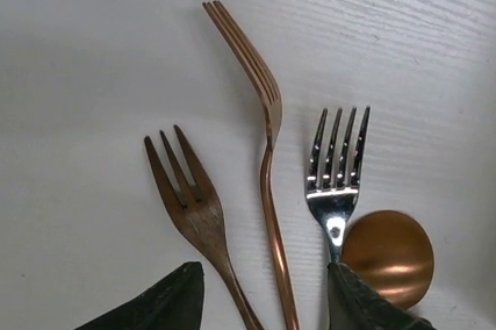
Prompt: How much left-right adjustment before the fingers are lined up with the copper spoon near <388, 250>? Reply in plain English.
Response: The lateral offset of the copper spoon near <388, 250> from the gripper fingertips is 6.2 cm right.

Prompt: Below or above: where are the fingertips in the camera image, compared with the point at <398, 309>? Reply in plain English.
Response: In the camera image, the fingertips are above the point at <398, 309>.

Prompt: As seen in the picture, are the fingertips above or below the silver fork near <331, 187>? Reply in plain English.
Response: In the picture, the fingertips are below the silver fork near <331, 187>.

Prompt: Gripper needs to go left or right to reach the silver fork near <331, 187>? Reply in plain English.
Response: Relative to the end effector, the silver fork near <331, 187> falls on the right.

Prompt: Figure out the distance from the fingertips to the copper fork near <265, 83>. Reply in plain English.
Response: The gap between the jaw tips and the copper fork near <265, 83> is about 8.7 cm.

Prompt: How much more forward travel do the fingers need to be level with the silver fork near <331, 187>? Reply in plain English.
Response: In the pointing direction, the distance still to close between the jaws and the silver fork near <331, 187> is 7.0 cm.

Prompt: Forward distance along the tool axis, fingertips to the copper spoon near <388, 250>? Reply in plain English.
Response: Projected onto the approach axis, the distance from the fingertips to the copper spoon near <388, 250> comes to 5.4 cm.

